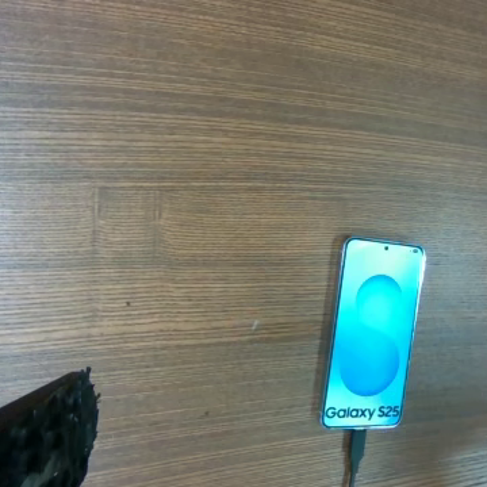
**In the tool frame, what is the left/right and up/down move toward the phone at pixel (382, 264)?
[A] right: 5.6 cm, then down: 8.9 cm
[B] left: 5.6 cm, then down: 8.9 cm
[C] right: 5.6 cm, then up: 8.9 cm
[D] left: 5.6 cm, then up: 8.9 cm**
A

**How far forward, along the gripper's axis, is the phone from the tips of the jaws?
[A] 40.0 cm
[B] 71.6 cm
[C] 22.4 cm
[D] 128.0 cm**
C

